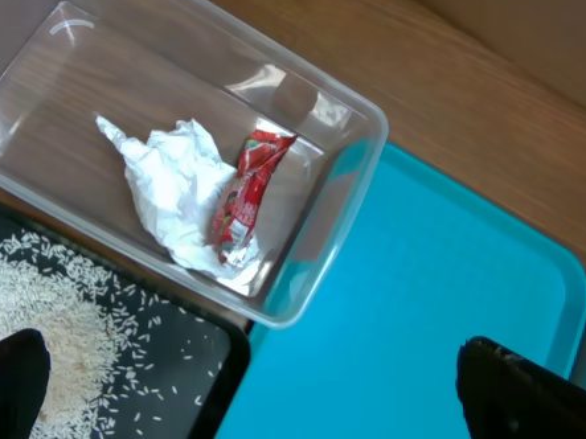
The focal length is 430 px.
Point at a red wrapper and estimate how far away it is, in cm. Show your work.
Location: (267, 146)
Edge pixels: (228, 186), (260, 200)
Span in the image = √((260 - 228)² + (200 - 186)²) = 35 px
Real span ≈ 3.1 cm
Depth = focal length × real span / span in the image = 430 × 3.1 / 35 = 38.1 cm
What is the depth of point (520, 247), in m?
0.447
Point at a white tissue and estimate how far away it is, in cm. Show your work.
Location: (179, 175)
Edge pixels: (139, 215), (235, 172)
Span in the image = √((235 - 139)² + (215 - 172)²) = 105 px
Real span ≈ 8.8 cm
Depth = focal length × real span / span in the image = 430 × 8.8 / 105 = 36.0 cm
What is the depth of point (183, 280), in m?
0.317
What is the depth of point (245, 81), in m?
0.375
